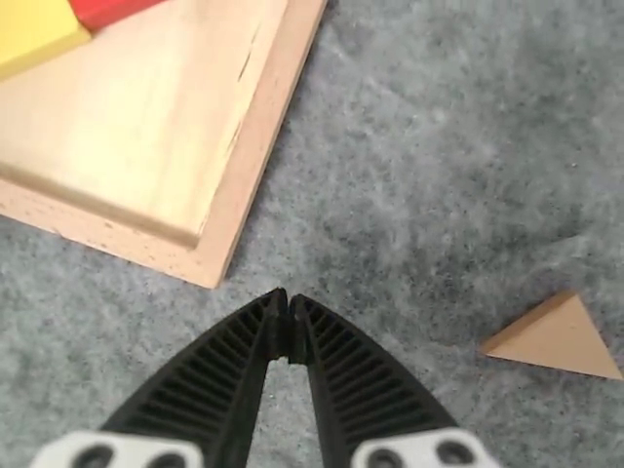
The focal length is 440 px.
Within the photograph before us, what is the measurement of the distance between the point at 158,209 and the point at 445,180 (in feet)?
0.297

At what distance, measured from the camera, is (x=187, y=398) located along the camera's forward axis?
8.7cm

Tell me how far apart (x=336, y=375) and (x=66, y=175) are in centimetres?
10.1

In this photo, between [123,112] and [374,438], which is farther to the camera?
[123,112]

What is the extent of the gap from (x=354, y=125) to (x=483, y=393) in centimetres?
9.7

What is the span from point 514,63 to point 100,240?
0.137 metres

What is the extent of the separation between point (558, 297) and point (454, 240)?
3.7cm

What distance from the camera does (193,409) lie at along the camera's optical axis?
8.6cm

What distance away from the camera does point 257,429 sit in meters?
0.144

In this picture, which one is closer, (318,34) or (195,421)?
(195,421)

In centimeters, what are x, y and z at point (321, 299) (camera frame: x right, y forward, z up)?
(0.5, 14.3, -2.3)

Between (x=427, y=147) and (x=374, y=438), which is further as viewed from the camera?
(x=427, y=147)

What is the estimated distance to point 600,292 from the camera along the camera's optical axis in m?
0.145

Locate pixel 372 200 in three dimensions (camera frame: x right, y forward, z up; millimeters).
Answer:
(21, 141, 9)

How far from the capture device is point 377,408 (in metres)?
0.086

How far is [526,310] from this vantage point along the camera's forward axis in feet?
0.473

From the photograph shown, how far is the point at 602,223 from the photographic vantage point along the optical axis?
0.143m

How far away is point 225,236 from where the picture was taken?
13.1cm

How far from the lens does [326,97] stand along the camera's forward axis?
0.139 meters

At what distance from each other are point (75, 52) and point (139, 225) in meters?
0.056

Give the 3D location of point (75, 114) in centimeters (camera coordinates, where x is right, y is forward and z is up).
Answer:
(-7.0, 13.5, 3.5)
